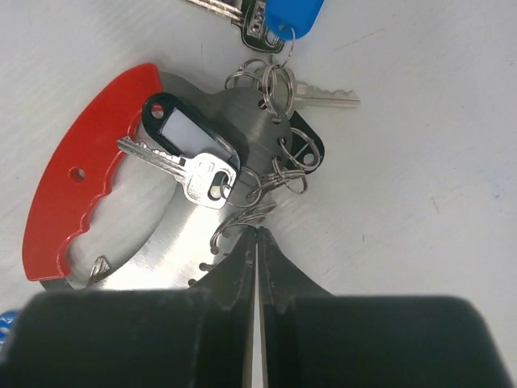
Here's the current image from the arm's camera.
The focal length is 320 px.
Sliding the blue tag at x=286, y=15 away from the curved red tag at x=76, y=179? Push it left or right, as the camera sees it? right
If the curved red tag at x=76, y=179 and the blue tag at x=286, y=15 traded places in a tray, with the blue tag at x=286, y=15 moving to where the curved red tag at x=76, y=179 is, which way in the image would the blue tag at x=286, y=15 move, right or left? left
Cropping away the upper part of the picture bit by bit, which of the blue tag at x=286, y=15 or the curved red tag at x=76, y=179 is the last to remain? the curved red tag
Scanning the photo from top to bottom, do you reach the curved red tag at x=76, y=179 after the blue tag at x=286, y=15? yes
